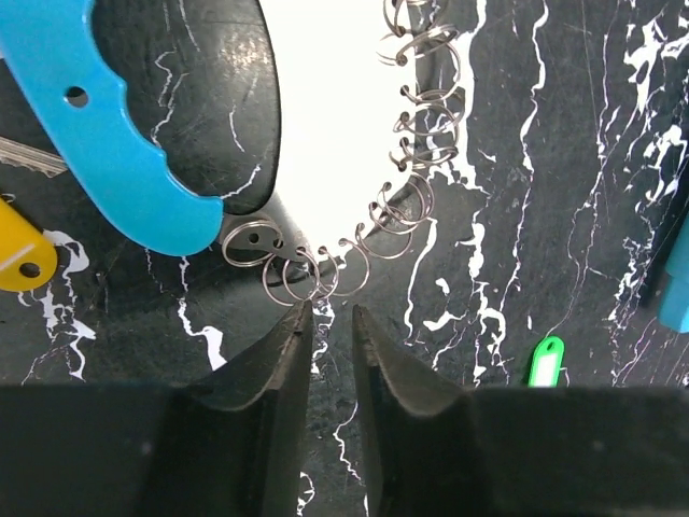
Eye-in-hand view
In a Cartesian frame with y pointing up over the image, would subtracting the y of the bare silver key seen at (17, 155) from the y of the yellow key seen at (27, 253) give a positive or negative number?
A. negative B. positive
Answer:
A. negative
Scrolling through this picture from its upper end, which of the bare silver key seen at (17, 155) or the blue key seen at (56, 64) do you come across first?
A. the bare silver key B. the blue key
Answer:
B. the blue key
If you convert top-origin pixel y to y-up coordinates using y' = height - y, which has the larger y', the yellow key seen at (27, 253) or the blue key seen at (56, 64)?
A. the blue key B. the yellow key
Answer:
A. the blue key
